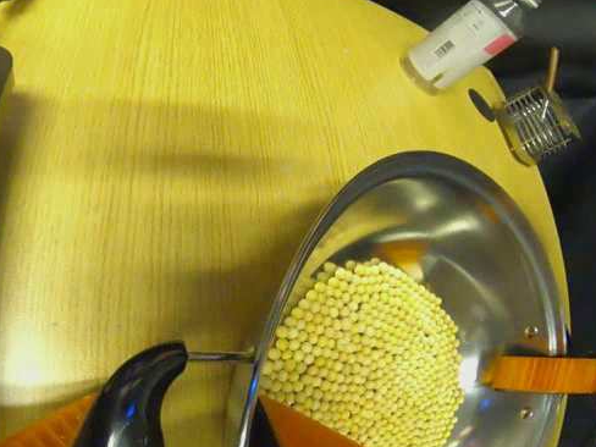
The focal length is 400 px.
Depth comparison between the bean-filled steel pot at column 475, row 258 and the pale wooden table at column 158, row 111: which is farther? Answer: the bean-filled steel pot
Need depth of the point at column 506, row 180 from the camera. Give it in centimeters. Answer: 43 cm
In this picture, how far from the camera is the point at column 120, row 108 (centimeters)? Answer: 19 cm
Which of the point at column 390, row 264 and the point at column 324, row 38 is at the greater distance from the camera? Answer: the point at column 324, row 38
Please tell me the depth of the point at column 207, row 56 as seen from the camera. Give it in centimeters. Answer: 24 cm
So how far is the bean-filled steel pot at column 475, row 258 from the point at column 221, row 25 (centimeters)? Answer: 26 cm
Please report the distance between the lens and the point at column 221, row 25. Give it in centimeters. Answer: 26 cm
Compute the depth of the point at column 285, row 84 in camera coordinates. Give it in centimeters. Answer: 27 cm
